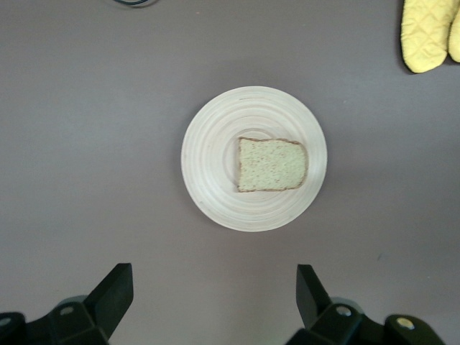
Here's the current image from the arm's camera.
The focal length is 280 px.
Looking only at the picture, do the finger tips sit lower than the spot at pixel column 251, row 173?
Yes.
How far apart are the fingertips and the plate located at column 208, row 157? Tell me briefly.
0.447 meters in a straight line.
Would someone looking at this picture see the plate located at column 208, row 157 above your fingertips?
Yes.
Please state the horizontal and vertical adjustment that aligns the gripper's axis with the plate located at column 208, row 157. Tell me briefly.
Shift 0.041 meters to the left and 0.062 meters up.
